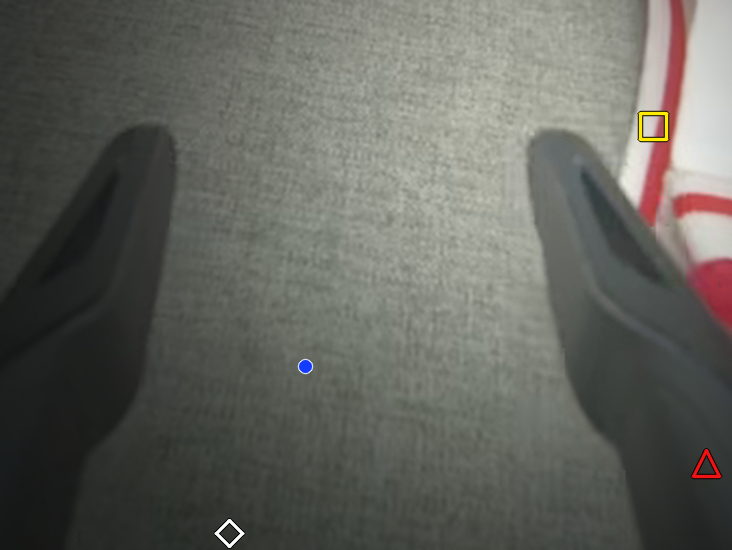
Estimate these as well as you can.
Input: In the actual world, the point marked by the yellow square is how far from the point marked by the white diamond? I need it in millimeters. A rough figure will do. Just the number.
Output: 103
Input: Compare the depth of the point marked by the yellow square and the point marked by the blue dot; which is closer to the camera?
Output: point marked by the blue dot
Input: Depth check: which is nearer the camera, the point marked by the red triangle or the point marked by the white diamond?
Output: point marked by the red triangle
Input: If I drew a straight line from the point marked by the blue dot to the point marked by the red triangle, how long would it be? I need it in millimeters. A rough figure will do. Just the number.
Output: 83
